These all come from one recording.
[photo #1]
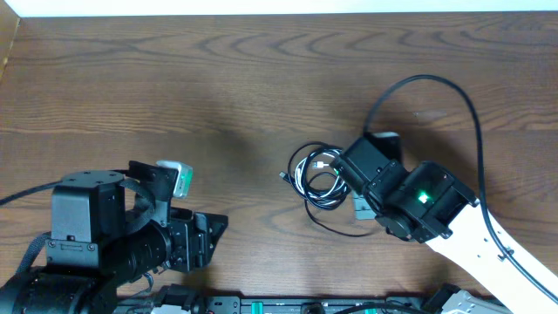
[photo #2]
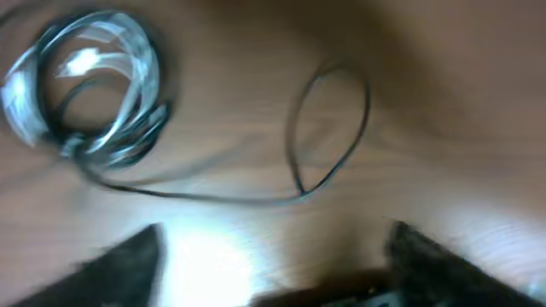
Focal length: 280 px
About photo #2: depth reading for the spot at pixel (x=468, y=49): 36.7 centimeters
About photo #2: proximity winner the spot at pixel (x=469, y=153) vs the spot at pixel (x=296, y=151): The spot at pixel (x=296, y=151)
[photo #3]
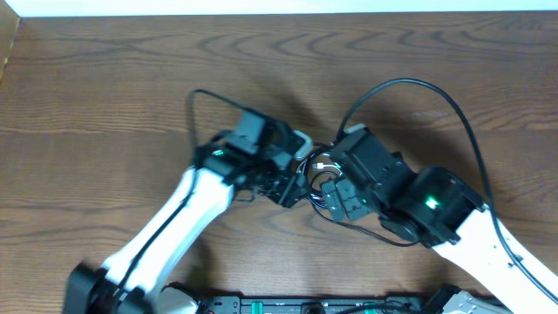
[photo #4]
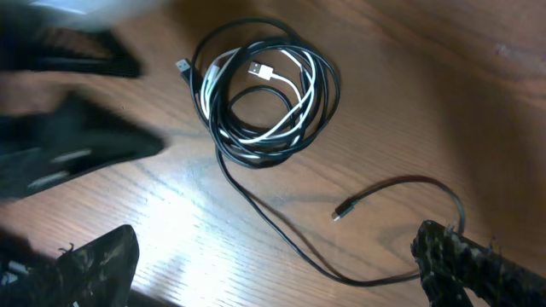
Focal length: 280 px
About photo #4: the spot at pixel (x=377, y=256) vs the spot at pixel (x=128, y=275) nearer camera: The spot at pixel (x=128, y=275)
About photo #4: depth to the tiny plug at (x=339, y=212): 32.0 centimeters
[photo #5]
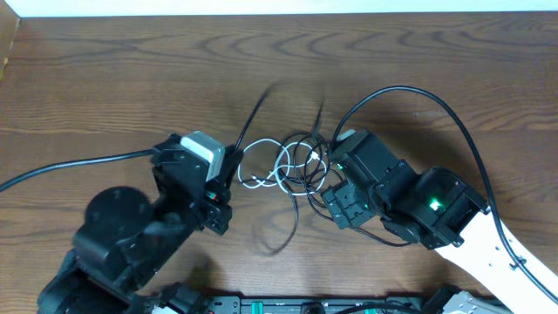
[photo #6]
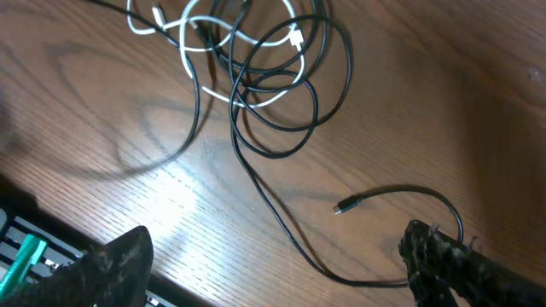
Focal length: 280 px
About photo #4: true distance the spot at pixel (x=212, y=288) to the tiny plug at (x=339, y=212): 17.3 centimeters
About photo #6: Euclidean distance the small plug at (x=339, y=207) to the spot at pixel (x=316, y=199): 2.8 centimeters
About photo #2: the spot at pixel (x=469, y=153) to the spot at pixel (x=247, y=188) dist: 30.8 centimeters
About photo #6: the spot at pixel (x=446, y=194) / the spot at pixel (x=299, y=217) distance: 17.6 centimeters
